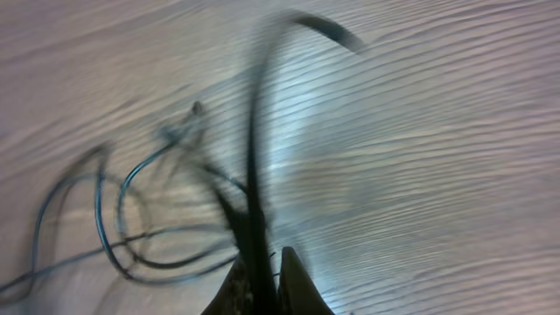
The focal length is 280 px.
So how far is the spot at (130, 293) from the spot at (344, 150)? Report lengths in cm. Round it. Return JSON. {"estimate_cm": 33}
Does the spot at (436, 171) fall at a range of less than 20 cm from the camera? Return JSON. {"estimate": false}
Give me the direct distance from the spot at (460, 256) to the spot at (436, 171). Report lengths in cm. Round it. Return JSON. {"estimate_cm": 11}
